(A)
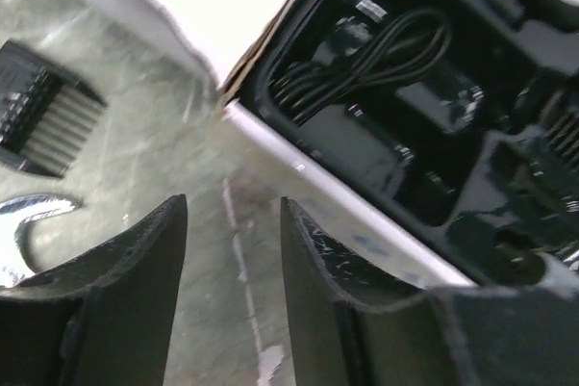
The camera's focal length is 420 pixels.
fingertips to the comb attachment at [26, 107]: 10 centimetres.
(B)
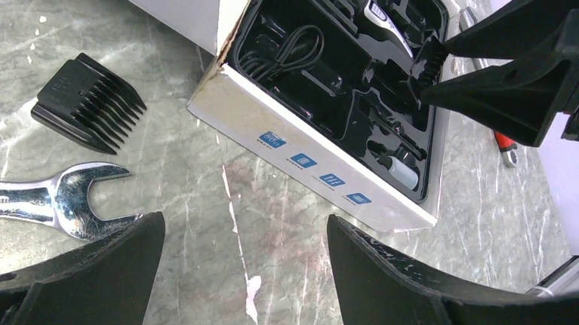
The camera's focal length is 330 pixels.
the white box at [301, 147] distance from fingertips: 9 centimetres.
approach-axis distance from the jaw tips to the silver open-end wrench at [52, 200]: 2 centimetres.
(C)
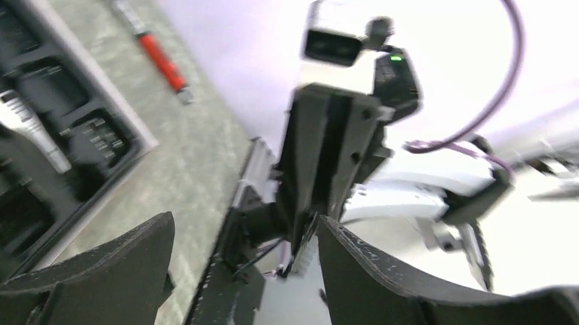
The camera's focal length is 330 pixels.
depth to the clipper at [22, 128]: 26 centimetres.
